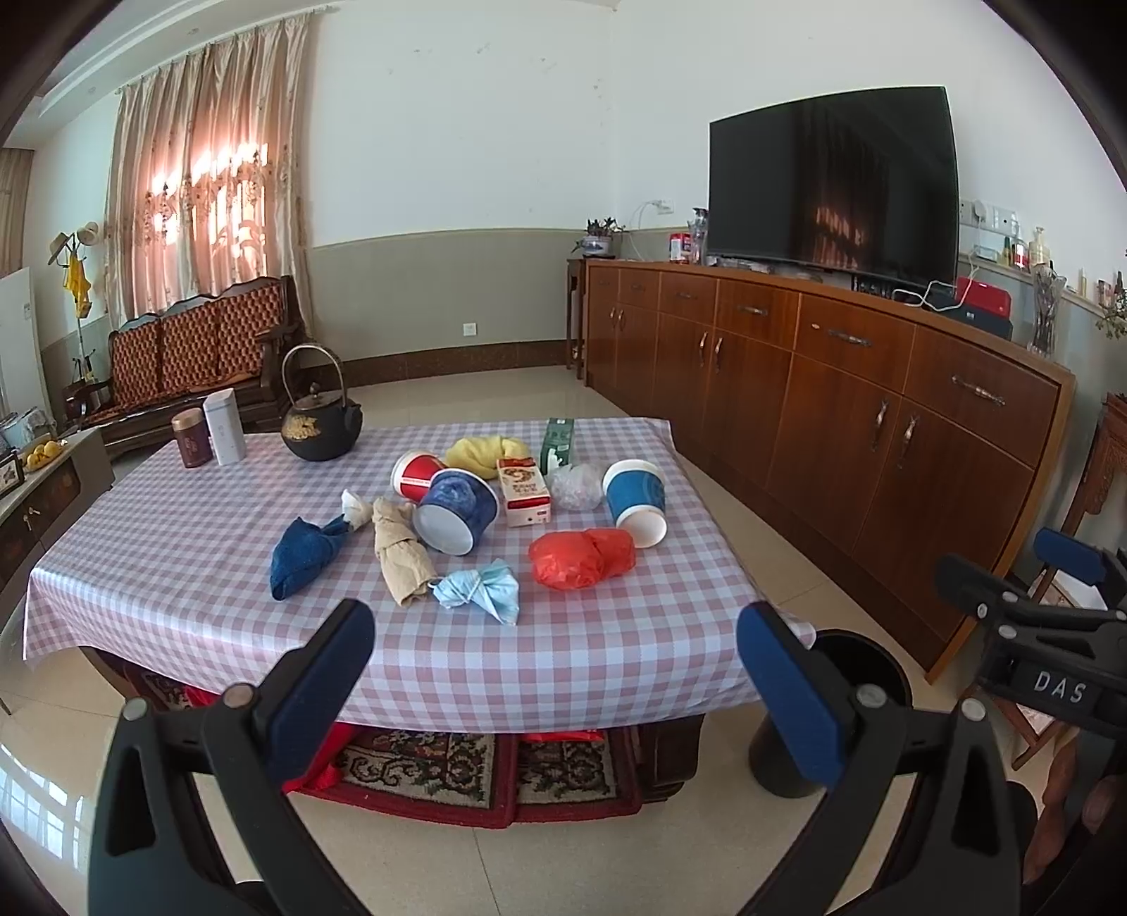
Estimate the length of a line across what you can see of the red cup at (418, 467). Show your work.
Physical span: about 6.3 cm
Edge pixels: (399, 494), (429, 453)
Span in pixels = sqrt((429 - 399)^2 + (494 - 453)^2) = 51 px
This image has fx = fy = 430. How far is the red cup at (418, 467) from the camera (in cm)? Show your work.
Depth = focal length * physical span / span in pixels = 430 * 6.3 / 51 = 53.1 cm
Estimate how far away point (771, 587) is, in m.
1.021
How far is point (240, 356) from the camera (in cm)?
207.5
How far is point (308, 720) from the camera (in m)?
0.071
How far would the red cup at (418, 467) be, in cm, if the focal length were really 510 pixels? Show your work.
Depth = focal length * physical span / span in pixels = 510 * 6.3 / 51 = 63.0 cm
